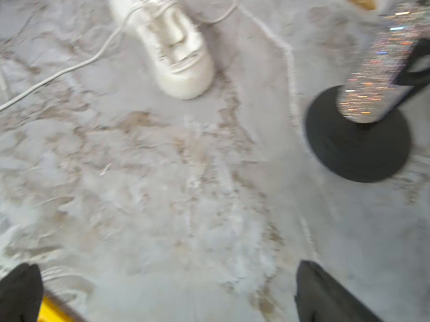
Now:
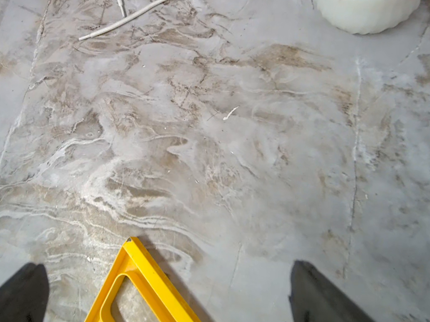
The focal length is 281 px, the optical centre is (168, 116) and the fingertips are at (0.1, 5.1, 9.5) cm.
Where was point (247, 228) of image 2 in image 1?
[125, 255]
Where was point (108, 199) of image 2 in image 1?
[8, 266]
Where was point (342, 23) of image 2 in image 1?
[172, 93]
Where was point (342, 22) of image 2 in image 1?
[172, 93]
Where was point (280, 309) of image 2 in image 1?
[153, 309]
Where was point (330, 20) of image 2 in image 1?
[165, 92]
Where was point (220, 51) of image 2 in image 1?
[94, 120]
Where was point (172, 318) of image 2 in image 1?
out of view
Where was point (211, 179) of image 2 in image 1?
[95, 224]
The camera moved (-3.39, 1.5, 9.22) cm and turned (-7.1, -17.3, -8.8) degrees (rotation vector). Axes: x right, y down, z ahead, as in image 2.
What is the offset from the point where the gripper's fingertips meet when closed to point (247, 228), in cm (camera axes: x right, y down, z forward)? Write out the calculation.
In image 1: (125, 255)
Lens distortion: small
Without the rotation = (125, 255) rotated by (7.1, 17.3, 8.8) degrees = (193, 211)
Parallax in x = 193 - 247 = -54 px
Pixels from centre = 193 - 168 = 25 px
Depth = (focal length * move right - pixels from centre * move ahead) / parallax = (281 * (-3.39) - 25 * 9.22) / (-54) = (-952.59 - 230.5) / (-54) = -1183.09 / (-54) = 21.9 cm
Right of the camera ~ 6.2 cm
Down from the camera ~ 8.2 cm
From the fingertips = (right, down, depth) - fingertips = (6.2, 8.2, 21.9) - (0.1, 5.1, 9.5) = (6.1, 3.1, 12.4) cm
Would closing now pinch that exact spot? no
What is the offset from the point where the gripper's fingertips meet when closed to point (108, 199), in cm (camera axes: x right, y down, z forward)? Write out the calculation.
In image 1: (8, 266)
Lens distortion: small, but non-square pixels can throw off triangulation
Depth ~ 26.9 cm
Right of the camera ~ -5.8 cm
Down from the camera ~ 7.5 cm
From the fingertips = (right, down, depth) - fingertips = (-5.8, 7.5, 26.9) - (0.1, 5.1, 9.5) = (-5.9, 2.4, 17.4) cm
Would closing now pinch that exact spot? no
